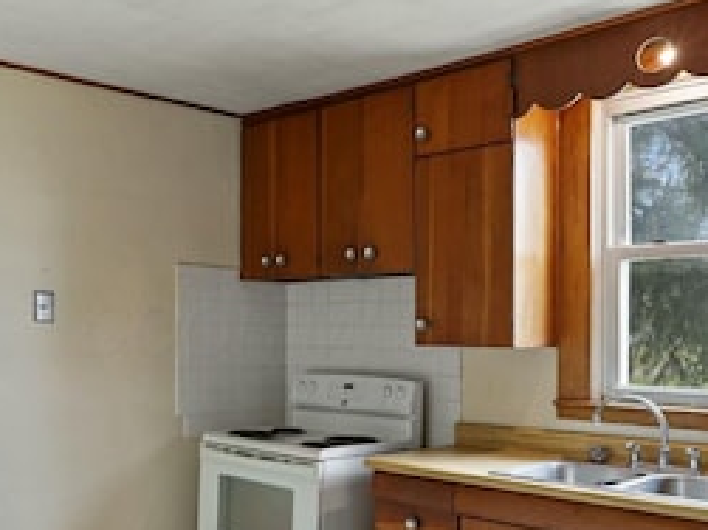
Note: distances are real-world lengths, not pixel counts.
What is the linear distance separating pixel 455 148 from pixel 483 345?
77 centimetres

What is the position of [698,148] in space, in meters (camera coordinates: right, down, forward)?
(1.20, -0.40, 3.33)

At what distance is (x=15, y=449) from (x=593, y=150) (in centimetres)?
250

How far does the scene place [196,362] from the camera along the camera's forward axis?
403cm

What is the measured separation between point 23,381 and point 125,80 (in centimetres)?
130

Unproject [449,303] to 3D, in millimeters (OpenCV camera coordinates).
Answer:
(359, 154, 3487)

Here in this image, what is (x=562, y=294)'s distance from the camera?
139 inches

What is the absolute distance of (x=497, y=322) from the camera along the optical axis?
11.0 ft

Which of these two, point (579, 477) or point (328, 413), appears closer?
point (579, 477)

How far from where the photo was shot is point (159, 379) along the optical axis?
3877 mm

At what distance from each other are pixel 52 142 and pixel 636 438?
250cm

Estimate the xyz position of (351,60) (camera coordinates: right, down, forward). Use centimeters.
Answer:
(-2, -78, 349)

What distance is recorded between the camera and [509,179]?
3380 millimetres

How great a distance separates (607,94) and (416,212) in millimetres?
858

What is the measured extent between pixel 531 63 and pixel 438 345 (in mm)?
1111

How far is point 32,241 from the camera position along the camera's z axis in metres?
3.43

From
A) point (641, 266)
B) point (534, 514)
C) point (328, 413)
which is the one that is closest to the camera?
point (534, 514)

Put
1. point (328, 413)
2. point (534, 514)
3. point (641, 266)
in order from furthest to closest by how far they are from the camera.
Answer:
point (328, 413), point (641, 266), point (534, 514)

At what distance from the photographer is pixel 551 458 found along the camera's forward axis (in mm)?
3403

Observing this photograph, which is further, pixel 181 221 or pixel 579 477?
pixel 181 221

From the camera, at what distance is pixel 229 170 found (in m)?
4.25

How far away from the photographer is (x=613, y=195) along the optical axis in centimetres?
349
